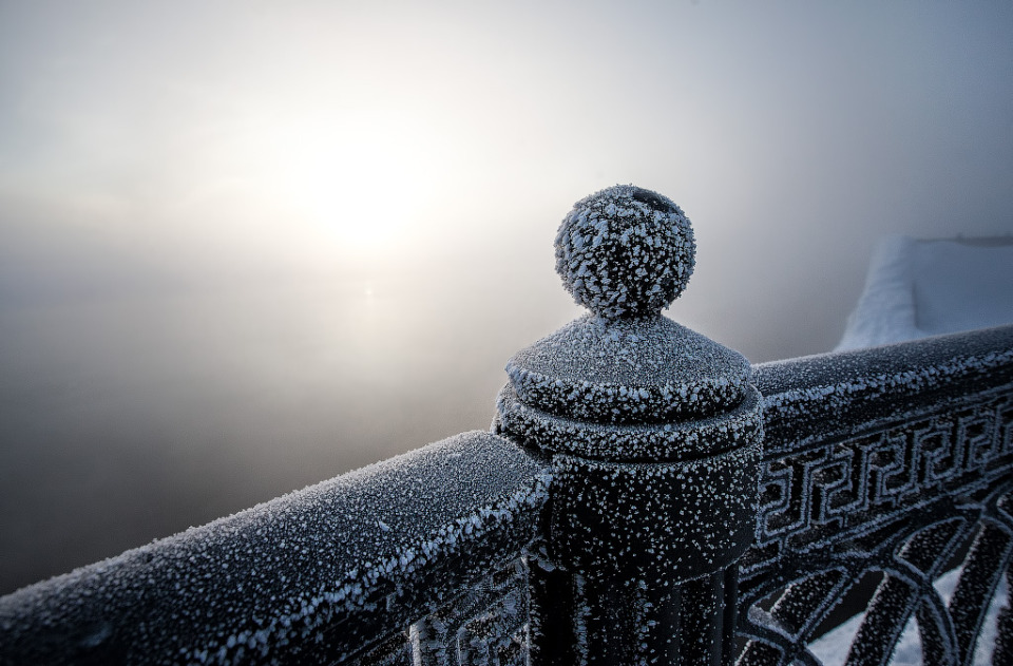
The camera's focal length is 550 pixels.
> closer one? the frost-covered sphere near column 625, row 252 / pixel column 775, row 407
Between the frost-covered sphere near column 625, row 252 and pixel column 775, row 407, the one more in the foreground is the frost-covered sphere near column 625, row 252.
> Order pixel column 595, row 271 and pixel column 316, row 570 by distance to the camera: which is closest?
Comparing pixel column 595, row 271 with pixel column 316, row 570, the nearer to the camera is pixel column 316, row 570.
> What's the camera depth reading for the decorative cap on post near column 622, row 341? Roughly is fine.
From the viewpoint of this photo, the decorative cap on post near column 622, row 341 is 46 cm away.
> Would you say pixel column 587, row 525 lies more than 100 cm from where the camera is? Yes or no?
No
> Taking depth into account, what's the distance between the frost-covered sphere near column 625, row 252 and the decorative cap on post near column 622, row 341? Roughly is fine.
From the frost-covered sphere near column 625, row 252 to the decorative cap on post near column 622, row 341 it is 7 cm.
